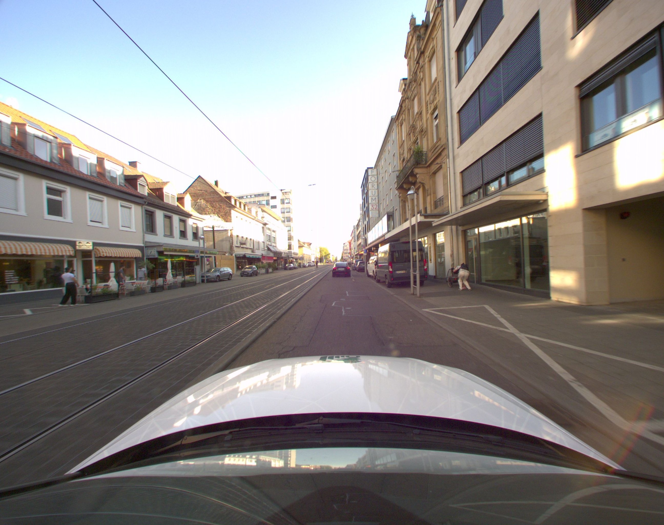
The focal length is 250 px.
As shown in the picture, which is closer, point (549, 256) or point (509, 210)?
point (549, 256)

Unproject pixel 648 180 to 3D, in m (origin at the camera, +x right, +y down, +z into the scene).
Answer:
(6.56, -1.67, 5.22)

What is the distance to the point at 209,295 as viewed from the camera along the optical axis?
1217cm

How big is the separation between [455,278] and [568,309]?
546 centimetres

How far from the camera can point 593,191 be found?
6338 mm

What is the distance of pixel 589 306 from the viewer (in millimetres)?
6431

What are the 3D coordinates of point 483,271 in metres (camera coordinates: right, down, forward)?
(7.03, 0.50, 11.94)

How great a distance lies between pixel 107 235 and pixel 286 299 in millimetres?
16886

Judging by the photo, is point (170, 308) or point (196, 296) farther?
point (196, 296)

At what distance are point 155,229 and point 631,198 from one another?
2860 centimetres

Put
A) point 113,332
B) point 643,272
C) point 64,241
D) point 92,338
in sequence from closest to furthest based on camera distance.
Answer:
point 92,338
point 113,332
point 643,272
point 64,241

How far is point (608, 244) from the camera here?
6960 mm

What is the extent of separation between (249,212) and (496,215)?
146 ft

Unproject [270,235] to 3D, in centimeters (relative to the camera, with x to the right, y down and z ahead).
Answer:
(-1624, -625, 6072)

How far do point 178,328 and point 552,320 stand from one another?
8432 millimetres

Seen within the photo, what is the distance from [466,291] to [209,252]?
87.4ft

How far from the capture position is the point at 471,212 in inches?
390

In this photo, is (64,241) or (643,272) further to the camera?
(64,241)

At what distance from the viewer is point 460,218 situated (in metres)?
11.2

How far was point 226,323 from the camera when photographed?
20.0 ft

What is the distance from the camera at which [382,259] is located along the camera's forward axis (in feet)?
47.7

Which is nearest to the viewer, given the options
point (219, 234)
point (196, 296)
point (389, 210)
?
point (196, 296)

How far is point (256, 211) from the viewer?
172 ft
